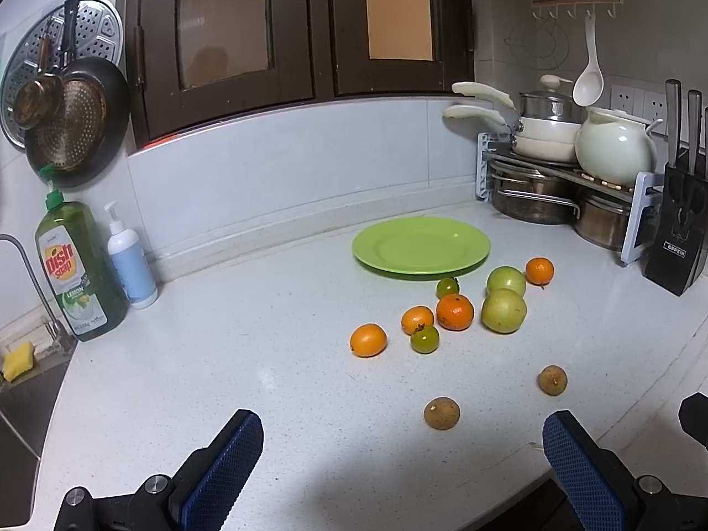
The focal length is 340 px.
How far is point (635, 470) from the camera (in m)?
0.21
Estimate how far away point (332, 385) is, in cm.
32.0
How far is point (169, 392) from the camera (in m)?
0.31
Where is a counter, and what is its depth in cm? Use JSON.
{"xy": [241, 383], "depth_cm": 32.3}
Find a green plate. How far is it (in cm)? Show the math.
Location: (421, 246)
Edge pixels: (351, 247), (490, 247)
Apparent size = 490 - 351 = 139 px
Physical size ≈ 21.9 cm
Distance from the camera = focal length × physical size / apparent size = 340 × 21.9 / 139 = 53.6 cm
